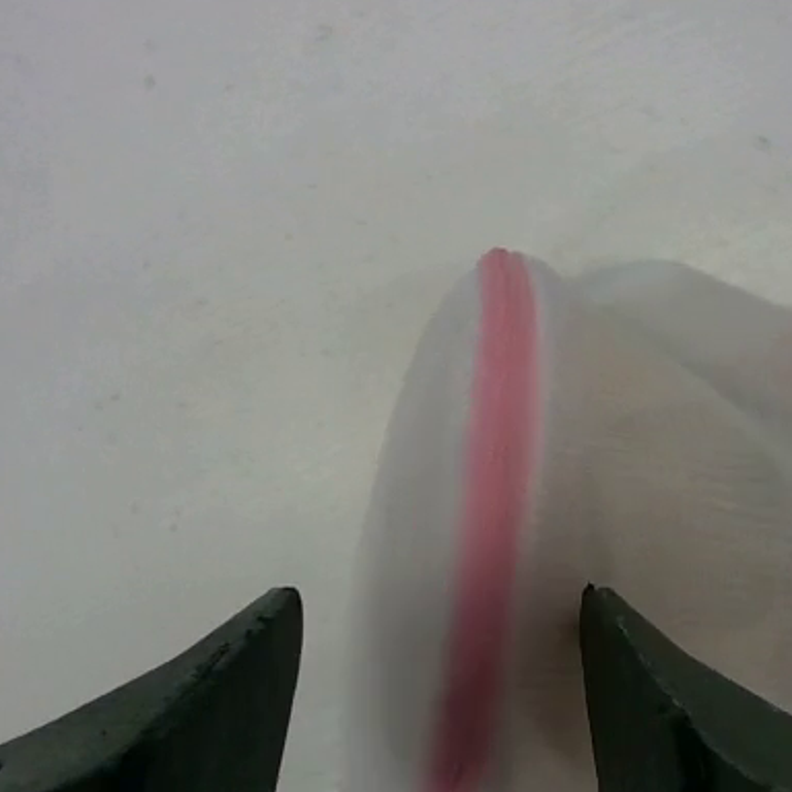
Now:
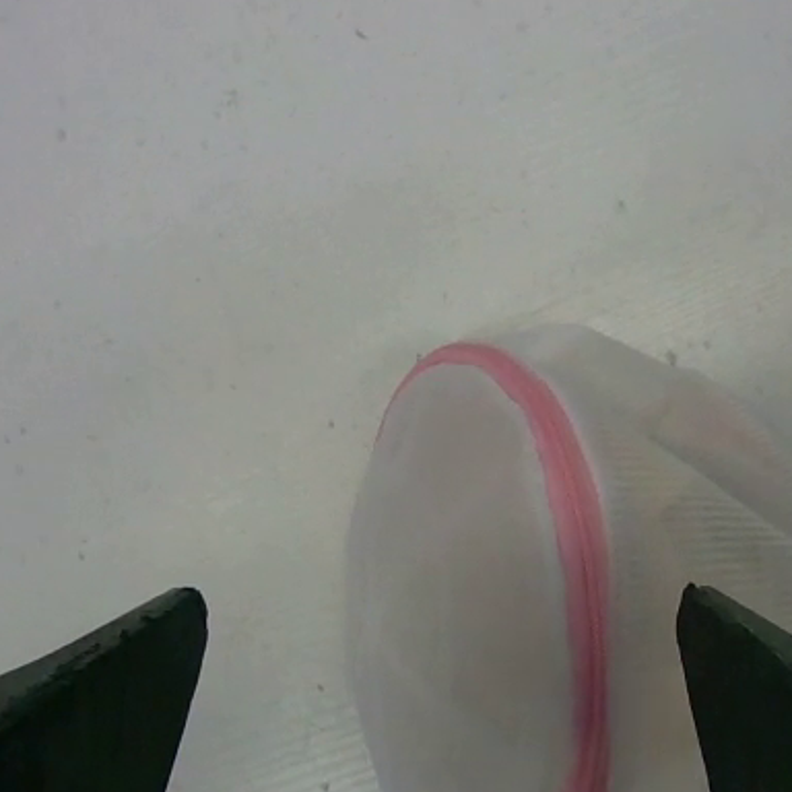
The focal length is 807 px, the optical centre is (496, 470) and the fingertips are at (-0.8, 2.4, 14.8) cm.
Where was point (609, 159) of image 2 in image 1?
[752, 89]
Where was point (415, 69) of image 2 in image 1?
out of view
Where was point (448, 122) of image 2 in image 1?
[562, 51]
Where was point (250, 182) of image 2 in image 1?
[343, 126]
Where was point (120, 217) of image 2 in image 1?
[209, 169]
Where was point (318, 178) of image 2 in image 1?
[416, 120]
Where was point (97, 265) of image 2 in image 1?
[187, 220]
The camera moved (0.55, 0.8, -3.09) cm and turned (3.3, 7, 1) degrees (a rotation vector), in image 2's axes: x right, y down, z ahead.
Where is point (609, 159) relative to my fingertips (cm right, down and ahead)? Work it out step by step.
In image 1: (752, 89)
Lens distortion: small, but the point shifts too little to triangulate reliably
Depth by eye ≈ 32.0 cm
Right of the camera = (x - centre x) × depth / focal length = (609 - 496) × 32.0 / 807 = 4.5 cm
Down from the camera = (y - centre y) × depth / focal length = (159 - 470) × 32.0 / 807 = -12.3 cm
From the fingertips = (right, down, depth) - fingertips = (4.5, -12.3, 32.0) - (-0.8, 2.4, 14.8) = (5.3, -14.7, 17.2) cm
Between the fingers? no
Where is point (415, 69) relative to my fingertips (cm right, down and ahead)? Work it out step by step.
In image 1: out of view, so can't triangulate
Depth by eye ≈ 32.6 cm
Right of the camera ≈ -3.3 cm
Down from the camera ≈ -16.4 cm
From the fingertips = (right, down, depth) - fingertips = (-3.3, -16.4, 32.6) - (-0.8, 2.4, 14.8) = (-2.5, -18.8, 17.8) cm
Between the fingers? no
